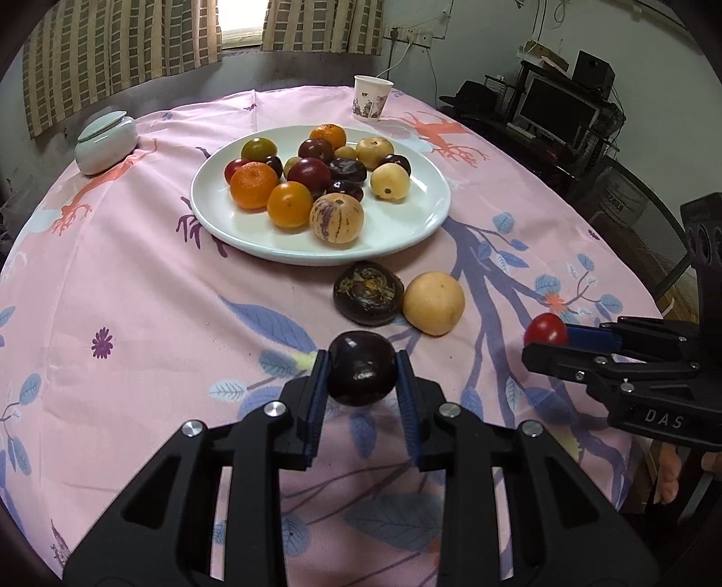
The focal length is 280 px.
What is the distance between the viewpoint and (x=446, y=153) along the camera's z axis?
1.246 feet

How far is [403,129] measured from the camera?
0.43m

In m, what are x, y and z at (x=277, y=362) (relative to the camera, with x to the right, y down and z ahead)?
(-0.050, 0.045, 0.155)

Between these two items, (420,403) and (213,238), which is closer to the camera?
(420,403)

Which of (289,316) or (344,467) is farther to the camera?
(289,316)

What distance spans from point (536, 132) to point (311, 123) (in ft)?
4.54

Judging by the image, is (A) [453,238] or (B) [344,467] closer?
(B) [344,467]

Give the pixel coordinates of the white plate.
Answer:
(419, 225)

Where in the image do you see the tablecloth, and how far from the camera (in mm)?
(135, 289), 172 mm

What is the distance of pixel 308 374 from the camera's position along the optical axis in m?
0.15

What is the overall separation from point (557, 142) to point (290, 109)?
133.9 cm

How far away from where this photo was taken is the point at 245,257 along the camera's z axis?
198 millimetres

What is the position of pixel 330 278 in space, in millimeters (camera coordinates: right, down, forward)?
(-22, -6, 204)

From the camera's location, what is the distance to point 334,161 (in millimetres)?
277

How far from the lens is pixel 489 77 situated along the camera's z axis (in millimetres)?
1044

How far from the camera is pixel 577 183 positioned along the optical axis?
0.67 m

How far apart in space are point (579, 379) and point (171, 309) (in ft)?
0.85

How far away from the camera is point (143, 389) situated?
12.8 centimetres

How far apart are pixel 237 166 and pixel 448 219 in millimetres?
225
